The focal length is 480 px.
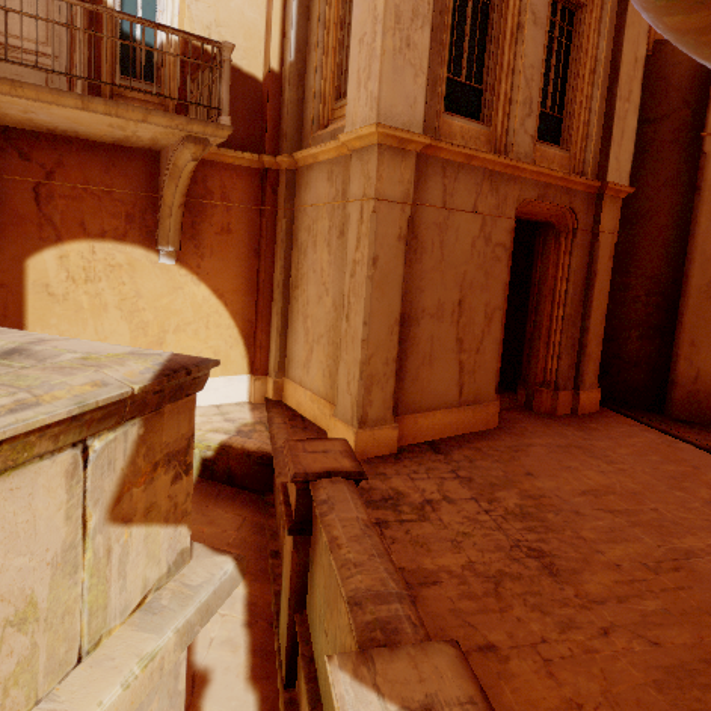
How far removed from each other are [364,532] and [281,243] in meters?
6.72

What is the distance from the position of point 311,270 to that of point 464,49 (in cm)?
438

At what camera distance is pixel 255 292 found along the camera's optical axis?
925 cm

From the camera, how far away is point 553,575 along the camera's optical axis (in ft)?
15.7

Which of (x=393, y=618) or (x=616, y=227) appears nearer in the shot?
(x=393, y=618)

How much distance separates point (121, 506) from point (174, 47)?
8569 mm

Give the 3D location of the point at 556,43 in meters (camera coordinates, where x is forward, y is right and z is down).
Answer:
(8.39, 3.71, -5.79)

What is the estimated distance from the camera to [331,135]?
7.63 metres

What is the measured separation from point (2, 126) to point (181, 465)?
739cm

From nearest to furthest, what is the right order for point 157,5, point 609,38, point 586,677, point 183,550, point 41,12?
1. point 183,550
2. point 586,677
3. point 41,12
4. point 157,5
5. point 609,38

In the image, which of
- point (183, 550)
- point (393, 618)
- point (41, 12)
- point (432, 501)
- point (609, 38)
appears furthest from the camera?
point (609, 38)

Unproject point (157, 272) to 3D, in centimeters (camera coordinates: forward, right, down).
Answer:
(821, -340, -147)

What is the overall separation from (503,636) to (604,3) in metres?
10.3

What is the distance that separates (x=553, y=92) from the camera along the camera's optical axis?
28.4 feet

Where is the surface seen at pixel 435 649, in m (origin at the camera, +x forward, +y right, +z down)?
(2.21, 0.34, 1.25)

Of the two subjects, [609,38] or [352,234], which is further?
[609,38]

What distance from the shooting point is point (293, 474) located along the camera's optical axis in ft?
12.3

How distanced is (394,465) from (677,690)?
3.82m

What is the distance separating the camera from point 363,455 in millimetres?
7080

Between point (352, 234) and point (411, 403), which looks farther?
point (411, 403)

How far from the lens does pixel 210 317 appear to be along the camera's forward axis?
8888 mm

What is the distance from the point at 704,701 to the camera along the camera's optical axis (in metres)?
3.57

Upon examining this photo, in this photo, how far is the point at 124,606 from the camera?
180 cm
